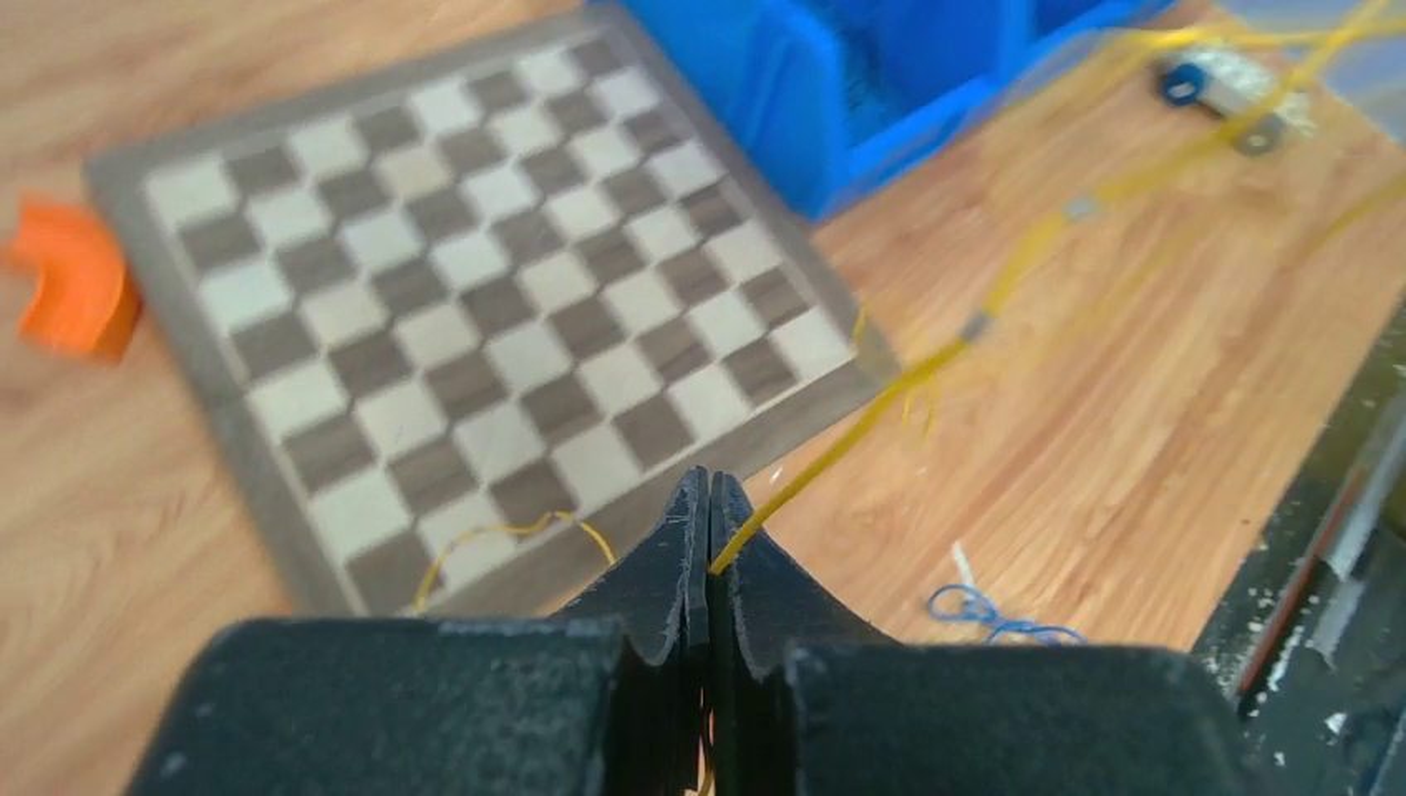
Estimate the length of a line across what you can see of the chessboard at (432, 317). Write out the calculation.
Real span ≈ 28.5 cm
Endpoints: (211, 427), (746, 163)
Apparent span = √((746 - 211)² + (427 - 163)²) = 597 px
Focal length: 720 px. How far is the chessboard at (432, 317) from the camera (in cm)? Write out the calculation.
Distance from the camera = focal length · real span / apparent span = 720 · 28.5 / 597 = 34.4 cm
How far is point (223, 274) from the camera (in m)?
0.317
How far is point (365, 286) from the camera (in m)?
0.328
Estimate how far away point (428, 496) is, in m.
0.298
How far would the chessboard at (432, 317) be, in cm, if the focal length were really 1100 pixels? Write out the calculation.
Distance from the camera = focal length · real span / apparent span = 1100 · 28.5 / 597 = 52.5 cm
